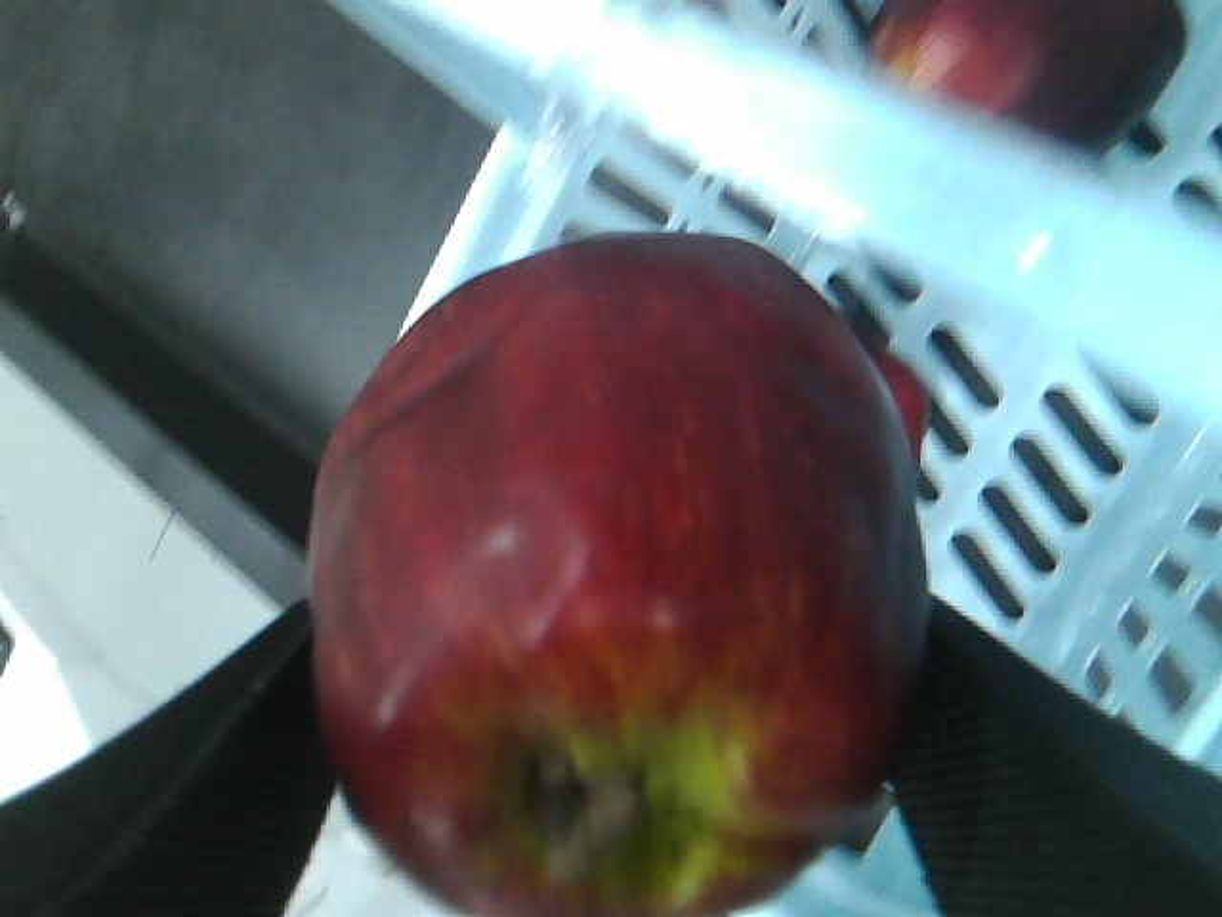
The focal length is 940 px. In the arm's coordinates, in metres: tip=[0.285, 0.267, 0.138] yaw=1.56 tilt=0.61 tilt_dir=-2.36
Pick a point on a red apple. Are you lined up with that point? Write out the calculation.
Red apple: pixel (611, 575)
Going straight down, the gripper lands at: (612, 660)
Gap right in the picture ≈ 0.017 m
Gap up in the picture ≈ 0.015 m
Picture right, in the arm's axes = (cos(yaw), sin(yaw)) = (cos(1.56), sin(1.56)) = (0.011, 1.000)
Picture up, in the arm's axes = (-sin(yaw), cos(yaw)) = (-1.000, 0.011)
Move = gap right × picture right + gap up × picture up = 0.017 × (0.011, 1.000) + 0.015 × (-1.000, 0.011) = (-0.015, 0.017) m
Goal = tip + move = (0.285, 0.267) + (-0.015, 0.017) = (0.270, 0.284) m
Distance to move = √((-0.015)² + 0.017²) = 0.023 m
Lined up (within 0.02 m)? 0.023 ≥ 0.02, so no
